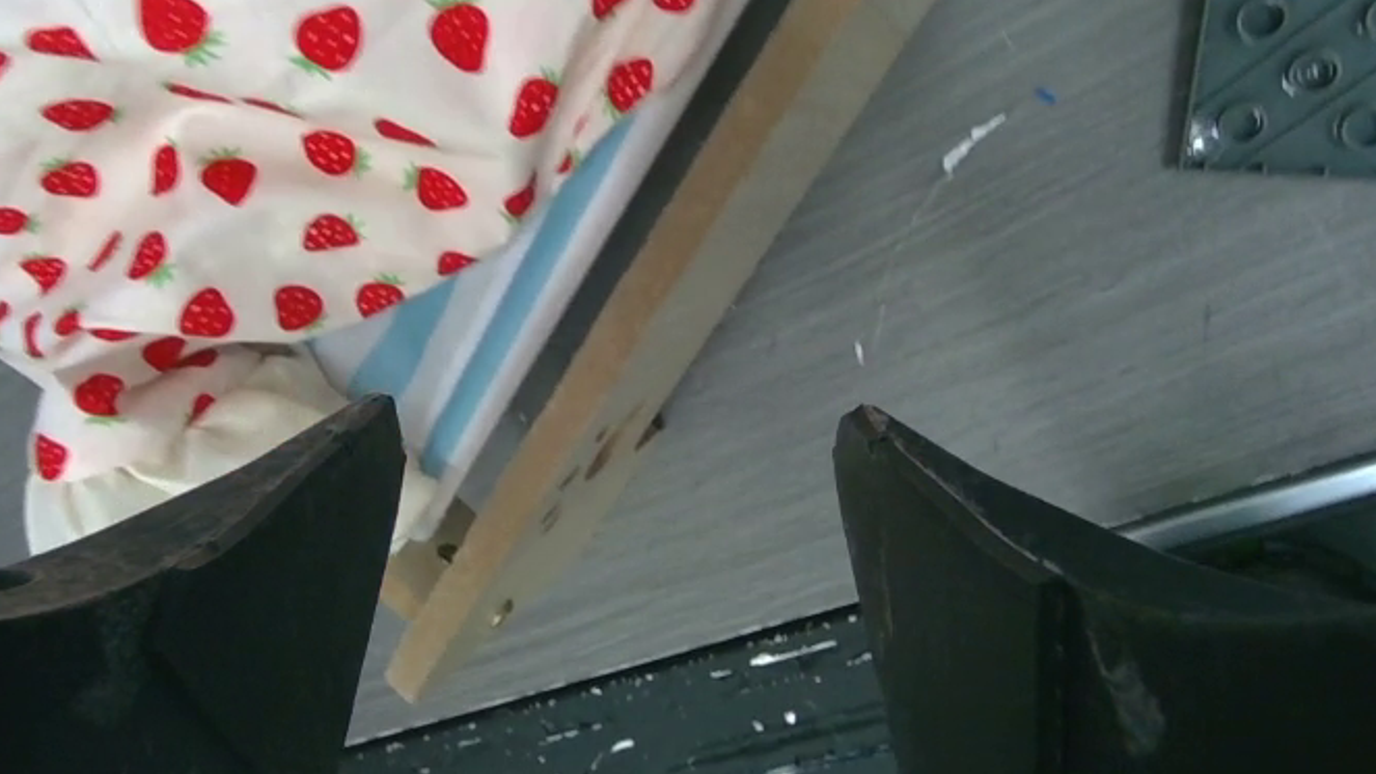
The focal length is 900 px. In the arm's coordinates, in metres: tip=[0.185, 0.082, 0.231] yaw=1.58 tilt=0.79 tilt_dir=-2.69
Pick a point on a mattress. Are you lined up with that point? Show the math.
Mattress: pixel (441, 355)
Spot straight below the gripper: (852, 271)
Offset right in the picture: about -0.124 m
Offset up in the picture: about -0.024 m
Picture right, in the arm's axes = (cos(yaw), sin(yaw)) = (cos(1.58), sin(1.58)) = (-0.009, 1.000)
Picture up, in the arm's axes = (-sin(yaw), cos(yaw)) = (-1.000, -0.009)
Move = offset right * picture right + offset up * picture up = -0.124 * (-0.009, 1.000) + (-0.024) * (-1.000, -0.009) = (0.025, -0.124) m
New position = tip + move = (0.185, 0.082) + (0.025, -0.124) = (0.210, -0.042) m
Length of the move = sqrt(0.025^2 + (-0.124)^2) = 0.126 m
Lined up (within 0.02 m)? 0.126 >= 0.02, so no
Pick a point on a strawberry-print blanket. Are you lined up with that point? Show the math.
Strawberry-print blanket: pixel (208, 54)
Spot straight below the gripper: (852, 271)
Offset right in the picture: about -0.125 m
Offset up in the picture: about 0.069 m
Picture right, in the arm's axes = (cos(yaw), sin(yaw)) = (cos(1.58), sin(1.58)) = (-0.009, 1.000)
Picture up, in the arm's axes = (-sin(yaw), cos(yaw)) = (-1.000, -0.009)
Move = offset right * picture right + offset up * picture up = -0.125 * (-0.009, 1.000) + 0.069 * (-1.000, -0.009) = (-0.068, -0.126) m
New position = tip + move = (0.185, 0.082) + (-0.068, -0.126) = (0.117, -0.044) m
Length of the move = sqrt((-0.068)^2 + (-0.126)^2) = 0.143 m
Lined up (within 0.02 m)? 0.143 >= 0.02, so no
